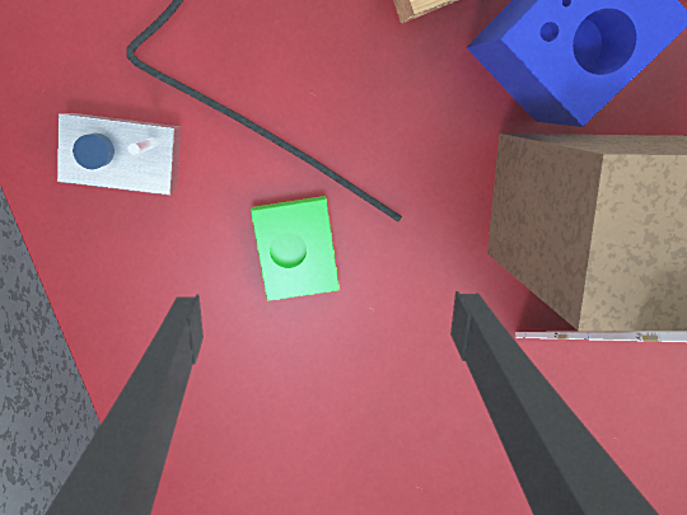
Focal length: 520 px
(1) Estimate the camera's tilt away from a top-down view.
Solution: 19°.
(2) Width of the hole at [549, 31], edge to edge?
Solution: 0.4 inches.
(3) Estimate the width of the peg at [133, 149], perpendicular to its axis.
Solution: 0.2 inches.
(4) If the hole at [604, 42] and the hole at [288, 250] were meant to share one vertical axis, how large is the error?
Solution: 8.1 inches.
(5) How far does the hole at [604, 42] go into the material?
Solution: 1.2 inches.
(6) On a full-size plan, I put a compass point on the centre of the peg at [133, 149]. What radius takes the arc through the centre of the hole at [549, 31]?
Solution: 8.8 inches.
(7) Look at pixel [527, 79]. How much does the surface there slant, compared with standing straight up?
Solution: 0°.
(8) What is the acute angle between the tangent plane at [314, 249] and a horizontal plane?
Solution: 0°.
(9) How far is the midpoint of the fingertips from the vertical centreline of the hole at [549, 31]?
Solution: 6.2 inches.
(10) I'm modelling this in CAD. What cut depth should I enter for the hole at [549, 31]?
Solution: 0.3 inches.
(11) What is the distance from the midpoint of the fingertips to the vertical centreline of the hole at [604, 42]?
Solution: 7.0 inches.
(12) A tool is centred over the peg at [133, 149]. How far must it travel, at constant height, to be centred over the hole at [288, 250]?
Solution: 4.2 inches.
